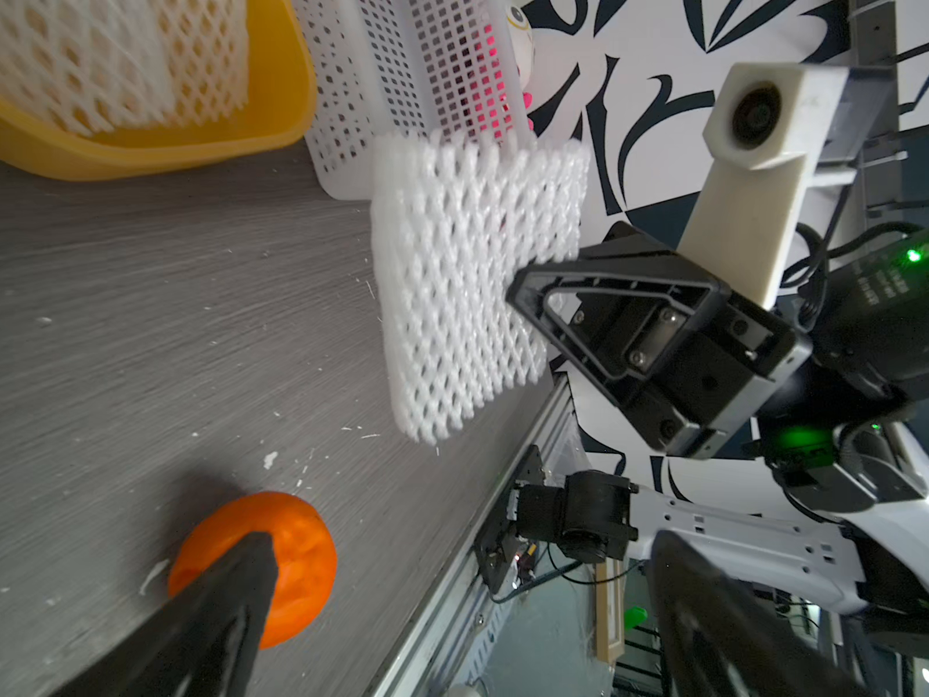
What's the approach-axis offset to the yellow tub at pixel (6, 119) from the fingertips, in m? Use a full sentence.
Along where the gripper points, the separation between its tips and the yellow tub at pixel (6, 119) is 0.080 meters.

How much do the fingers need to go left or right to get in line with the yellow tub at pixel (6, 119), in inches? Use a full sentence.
Lining my fingers up with the yellow tub at pixel (6, 119) takes a sideways move of 5.7 inches to the left.

